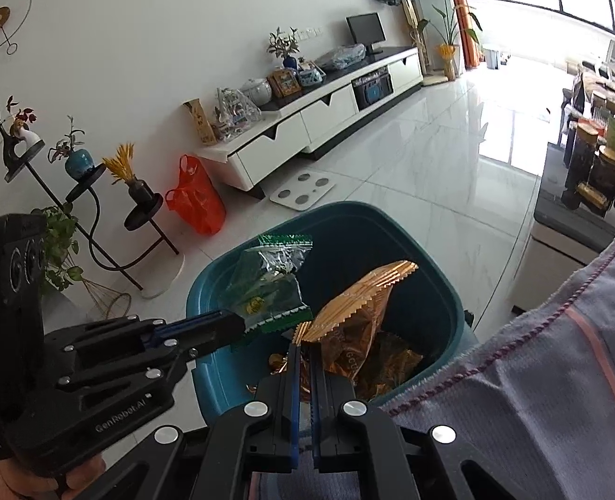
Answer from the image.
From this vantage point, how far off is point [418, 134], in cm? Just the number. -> 164
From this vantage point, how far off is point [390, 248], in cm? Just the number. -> 25
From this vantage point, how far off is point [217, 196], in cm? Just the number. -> 150
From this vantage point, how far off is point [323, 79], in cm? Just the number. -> 160
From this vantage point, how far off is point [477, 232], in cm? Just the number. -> 103
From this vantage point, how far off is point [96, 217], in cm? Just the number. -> 109
